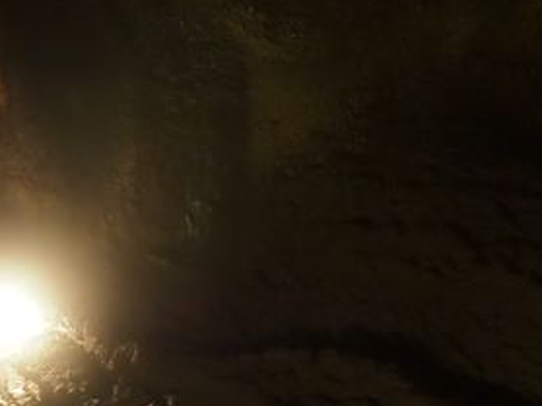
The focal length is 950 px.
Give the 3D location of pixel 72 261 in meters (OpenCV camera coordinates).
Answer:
(-1.40, 0.41, 7.03)

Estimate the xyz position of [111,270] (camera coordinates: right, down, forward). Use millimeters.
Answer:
(-1044, 445, 6498)

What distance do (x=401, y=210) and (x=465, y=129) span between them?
2.24ft

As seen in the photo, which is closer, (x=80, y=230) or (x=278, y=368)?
(x=278, y=368)

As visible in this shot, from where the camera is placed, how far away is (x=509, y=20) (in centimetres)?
526

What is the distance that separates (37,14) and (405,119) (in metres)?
3.12

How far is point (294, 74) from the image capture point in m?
5.34

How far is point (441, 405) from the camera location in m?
3.88

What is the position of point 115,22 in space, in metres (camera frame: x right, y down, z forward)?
(-0.97, -1.14, 6.07)

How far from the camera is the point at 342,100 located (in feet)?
17.3

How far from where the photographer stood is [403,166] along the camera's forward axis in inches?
195

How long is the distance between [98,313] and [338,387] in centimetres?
257

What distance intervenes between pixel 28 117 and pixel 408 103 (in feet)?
11.3

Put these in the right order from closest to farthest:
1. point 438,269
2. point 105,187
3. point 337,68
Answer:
point 438,269
point 337,68
point 105,187

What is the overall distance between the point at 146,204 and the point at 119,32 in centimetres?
110

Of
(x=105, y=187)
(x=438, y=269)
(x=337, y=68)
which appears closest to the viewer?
(x=438, y=269)

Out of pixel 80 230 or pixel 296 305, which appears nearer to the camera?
pixel 296 305

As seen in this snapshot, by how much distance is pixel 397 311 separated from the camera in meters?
4.48

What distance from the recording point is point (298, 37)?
5.26 m

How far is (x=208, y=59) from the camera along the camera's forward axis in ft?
18.3

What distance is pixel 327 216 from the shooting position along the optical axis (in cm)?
509

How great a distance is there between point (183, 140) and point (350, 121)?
1.13m

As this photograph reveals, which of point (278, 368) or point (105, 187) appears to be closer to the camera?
point (278, 368)
